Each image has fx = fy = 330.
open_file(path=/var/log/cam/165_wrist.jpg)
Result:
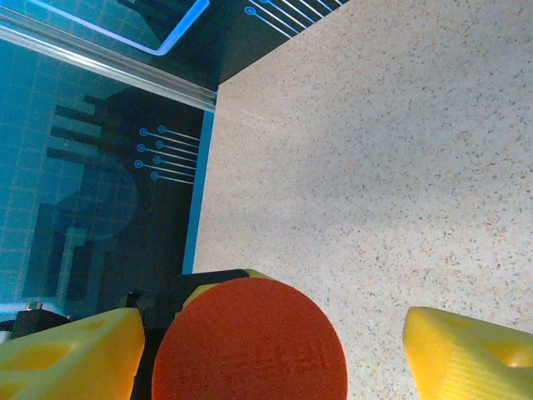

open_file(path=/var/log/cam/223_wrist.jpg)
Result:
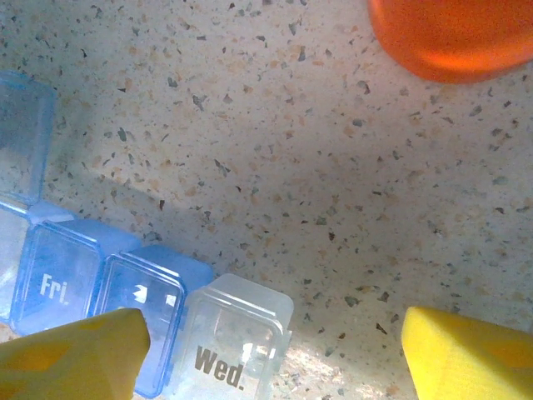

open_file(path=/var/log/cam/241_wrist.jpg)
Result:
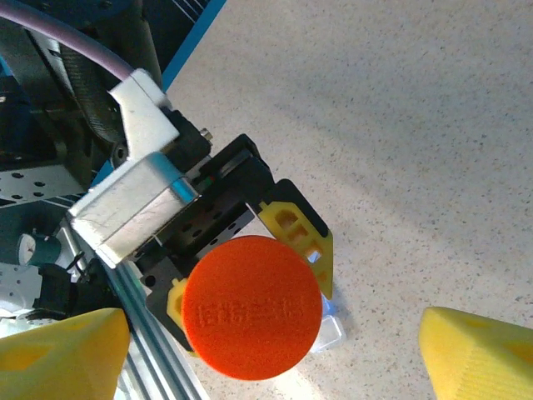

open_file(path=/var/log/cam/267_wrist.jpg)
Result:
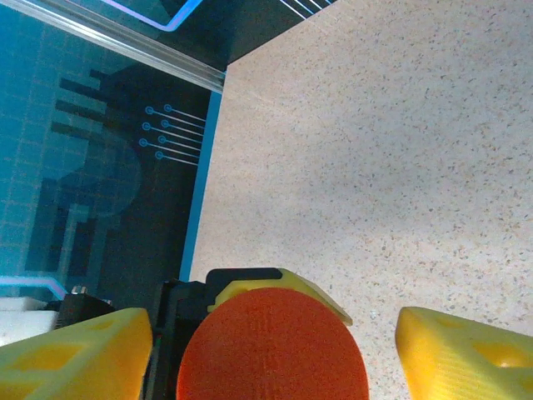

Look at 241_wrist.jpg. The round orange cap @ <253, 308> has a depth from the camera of 4.4 inches.
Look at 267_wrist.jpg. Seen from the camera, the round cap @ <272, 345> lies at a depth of 3.3 inches.
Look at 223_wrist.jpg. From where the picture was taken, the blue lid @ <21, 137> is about 5.1 inches away.
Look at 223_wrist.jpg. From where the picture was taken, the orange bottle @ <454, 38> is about 3.1 inches away.
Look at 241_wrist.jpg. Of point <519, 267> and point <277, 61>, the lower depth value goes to point <519, 267>.
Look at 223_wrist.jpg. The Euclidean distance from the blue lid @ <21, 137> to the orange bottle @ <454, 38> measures 6.0 inches.
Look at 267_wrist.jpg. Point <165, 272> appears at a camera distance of 29.6 inches.
